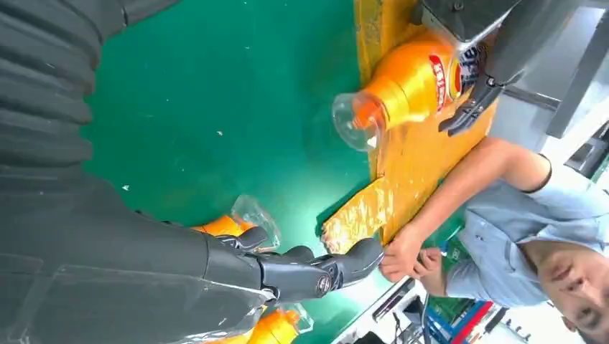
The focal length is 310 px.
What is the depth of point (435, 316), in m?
2.346
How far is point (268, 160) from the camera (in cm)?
32.0
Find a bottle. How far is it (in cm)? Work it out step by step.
Location: (424, 75)
Opposite edges: (387, 55), (430, 114)
Apparent size = √((430 − 387)² + (114 − 55)²) = 73 px
Actual size ≈ 7.9 cm
Distance from the camera = focal length × actual size ÷ apparent size = 310 × 7.9 ÷ 73 = 33.5 cm
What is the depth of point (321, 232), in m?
0.453
